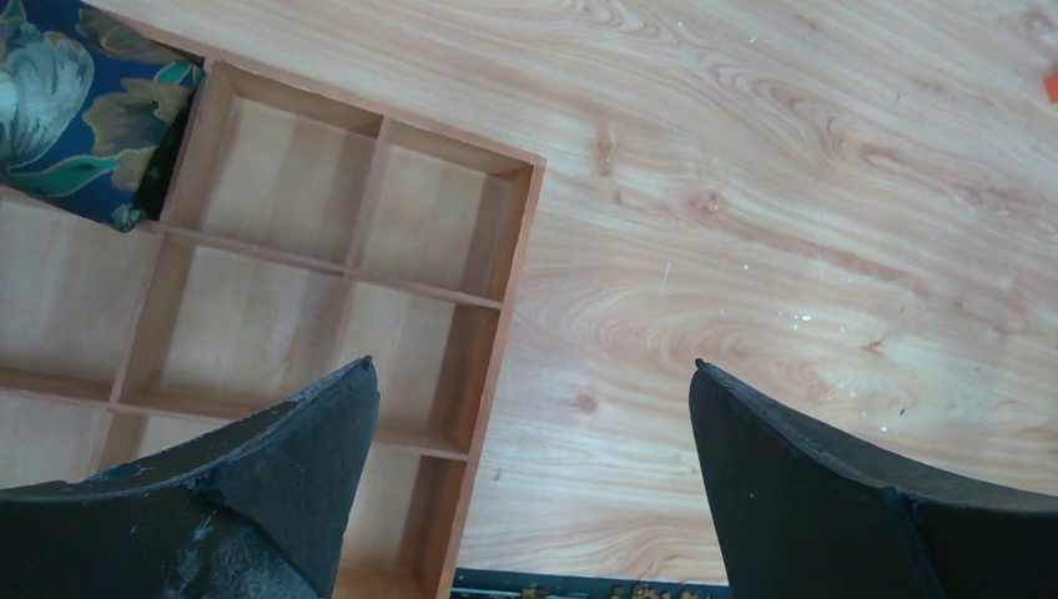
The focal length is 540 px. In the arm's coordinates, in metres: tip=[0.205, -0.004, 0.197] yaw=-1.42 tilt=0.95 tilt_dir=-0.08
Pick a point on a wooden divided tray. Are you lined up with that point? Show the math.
Wooden divided tray: at (502, 312)
Where the gripper would land if lowered vertically: (438, 339)
Error right in the image ≈ 0.029 m
Error up in the image ≈ 0.017 m
Image right, in the arm's axes = (cos(yaw), sin(yaw)) = (cos(-1.42), sin(-1.42)) = (0.150, -0.989)
Image up, in the arm's axes = (-sin(yaw), cos(yaw)) = (0.989, 0.150)
Move = error right * image right + error up * image up = 0.029 * (0.150, -0.989) + 0.017 * (0.989, 0.150) = (0.021, -0.026) m
New position = tip + move = (0.205, -0.004) + (0.021, -0.026) = (0.226, -0.030) m
Distance to move = sqrt(0.021^2 + (-0.026)^2) = 0.033 m
Lined up (within 0.02 m)? 0.033 >= 0.02, so no
